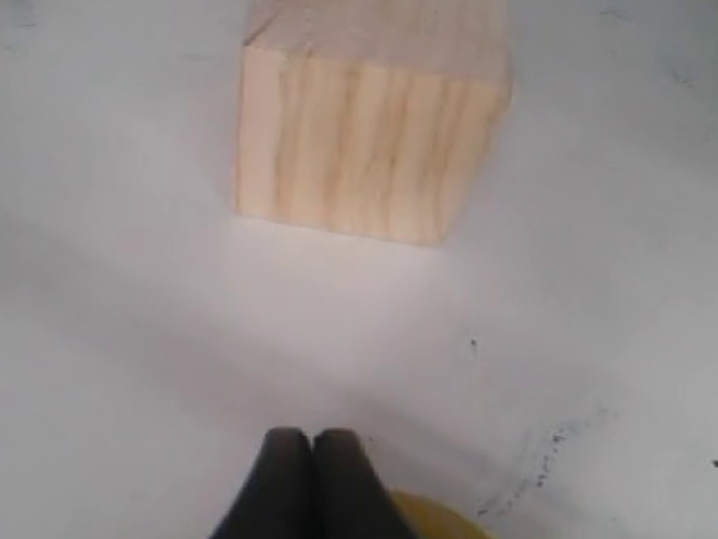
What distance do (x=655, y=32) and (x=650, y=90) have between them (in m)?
0.033

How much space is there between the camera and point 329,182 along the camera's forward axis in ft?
0.711

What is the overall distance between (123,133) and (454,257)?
10.6 cm

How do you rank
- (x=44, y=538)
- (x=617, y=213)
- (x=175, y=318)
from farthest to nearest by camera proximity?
(x=617, y=213)
(x=175, y=318)
(x=44, y=538)

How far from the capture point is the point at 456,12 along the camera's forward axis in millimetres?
200

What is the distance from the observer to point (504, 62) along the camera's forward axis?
193mm

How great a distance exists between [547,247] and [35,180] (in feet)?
0.492

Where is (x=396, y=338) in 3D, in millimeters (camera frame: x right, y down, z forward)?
(10, 18, 220)

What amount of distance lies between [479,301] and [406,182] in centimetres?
4.2

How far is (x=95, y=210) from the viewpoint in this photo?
226 mm

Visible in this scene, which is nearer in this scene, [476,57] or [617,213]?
[476,57]

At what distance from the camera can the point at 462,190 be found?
21.7 cm

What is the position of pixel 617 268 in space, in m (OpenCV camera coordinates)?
(0.075, 0.000, 0.247)

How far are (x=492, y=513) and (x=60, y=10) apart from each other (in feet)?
0.682

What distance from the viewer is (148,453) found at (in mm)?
190

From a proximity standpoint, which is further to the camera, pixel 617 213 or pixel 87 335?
pixel 617 213

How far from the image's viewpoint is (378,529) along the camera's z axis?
88 millimetres

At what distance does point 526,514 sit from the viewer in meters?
0.199

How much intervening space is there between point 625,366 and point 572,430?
2.7 cm

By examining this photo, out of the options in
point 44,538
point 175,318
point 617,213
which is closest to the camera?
point 44,538

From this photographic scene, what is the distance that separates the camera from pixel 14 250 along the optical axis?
21.4 centimetres

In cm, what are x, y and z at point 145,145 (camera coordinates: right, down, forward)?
(-6.4, -3.7, 24.3)

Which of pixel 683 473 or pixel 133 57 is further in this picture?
pixel 133 57
